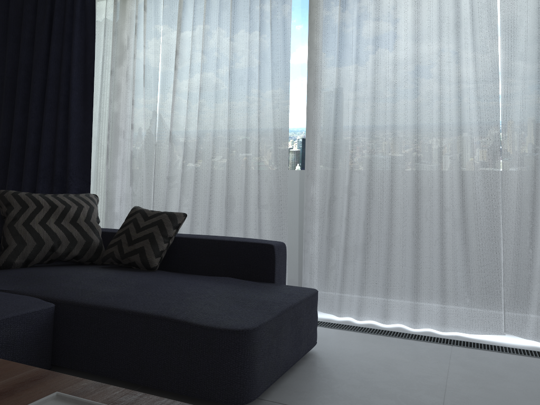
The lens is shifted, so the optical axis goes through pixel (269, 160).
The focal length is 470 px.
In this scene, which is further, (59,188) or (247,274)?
(59,188)

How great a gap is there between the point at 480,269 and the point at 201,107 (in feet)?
6.99

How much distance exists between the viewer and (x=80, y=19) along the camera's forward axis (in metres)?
3.97

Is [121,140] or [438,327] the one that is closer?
[438,327]

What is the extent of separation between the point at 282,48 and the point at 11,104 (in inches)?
103

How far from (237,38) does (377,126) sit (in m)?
1.24

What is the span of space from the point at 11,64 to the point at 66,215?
223 cm

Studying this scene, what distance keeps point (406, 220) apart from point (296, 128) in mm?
984

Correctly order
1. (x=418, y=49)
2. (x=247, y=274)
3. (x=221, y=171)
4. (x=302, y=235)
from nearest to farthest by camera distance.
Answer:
(x=247, y=274)
(x=418, y=49)
(x=302, y=235)
(x=221, y=171)

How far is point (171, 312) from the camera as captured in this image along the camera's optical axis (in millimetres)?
1743

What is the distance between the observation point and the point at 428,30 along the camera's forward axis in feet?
9.38

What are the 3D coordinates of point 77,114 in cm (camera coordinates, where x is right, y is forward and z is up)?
(-160, 389, 39)

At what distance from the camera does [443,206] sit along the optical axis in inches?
106

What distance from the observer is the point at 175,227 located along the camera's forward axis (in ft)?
8.76

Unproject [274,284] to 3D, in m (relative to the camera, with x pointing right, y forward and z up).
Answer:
(0.02, 2.37, -0.63)

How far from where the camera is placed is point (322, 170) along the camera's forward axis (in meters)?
3.04

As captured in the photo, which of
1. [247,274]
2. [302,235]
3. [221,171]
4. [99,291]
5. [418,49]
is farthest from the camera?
[221,171]

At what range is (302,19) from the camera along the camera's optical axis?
3.33m

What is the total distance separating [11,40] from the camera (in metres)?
4.25

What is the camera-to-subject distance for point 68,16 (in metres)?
4.01

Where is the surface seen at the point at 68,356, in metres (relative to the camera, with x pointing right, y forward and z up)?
(-0.81, 1.87, -0.79)

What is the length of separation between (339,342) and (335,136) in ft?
3.98

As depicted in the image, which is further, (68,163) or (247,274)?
(68,163)
